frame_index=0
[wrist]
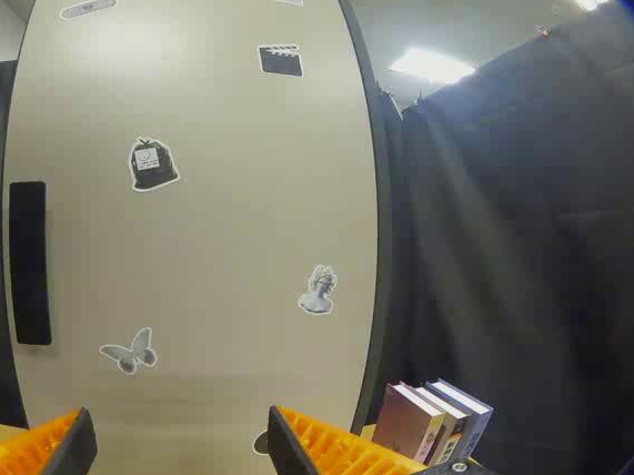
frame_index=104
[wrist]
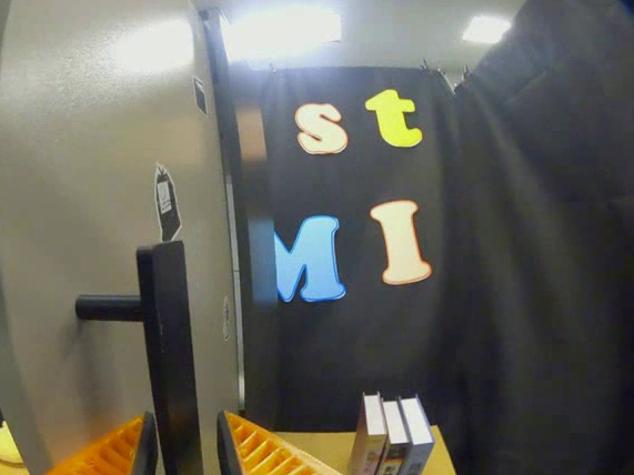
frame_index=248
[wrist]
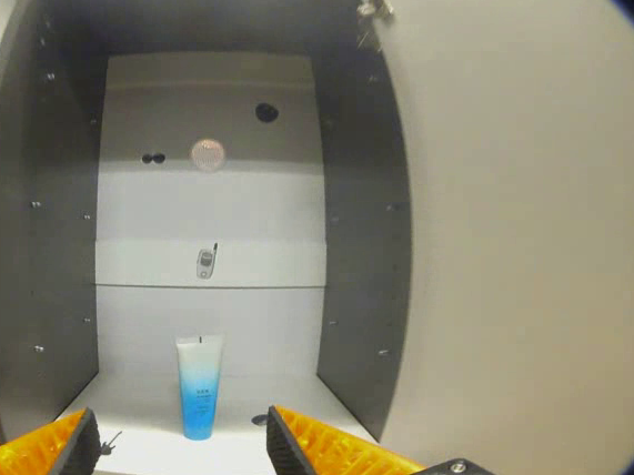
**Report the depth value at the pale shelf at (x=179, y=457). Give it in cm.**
25.9 cm.

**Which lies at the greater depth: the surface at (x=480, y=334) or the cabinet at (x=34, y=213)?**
The cabinet at (x=34, y=213).

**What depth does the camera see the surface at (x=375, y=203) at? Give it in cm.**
37.7 cm.

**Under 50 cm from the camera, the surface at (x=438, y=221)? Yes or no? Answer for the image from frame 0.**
No.

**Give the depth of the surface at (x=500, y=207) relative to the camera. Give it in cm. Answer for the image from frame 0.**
91.1 cm.

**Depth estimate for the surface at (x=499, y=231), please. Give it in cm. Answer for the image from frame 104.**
97.6 cm.

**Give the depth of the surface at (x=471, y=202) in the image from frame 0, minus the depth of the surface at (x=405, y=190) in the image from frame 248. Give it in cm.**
68.4 cm.

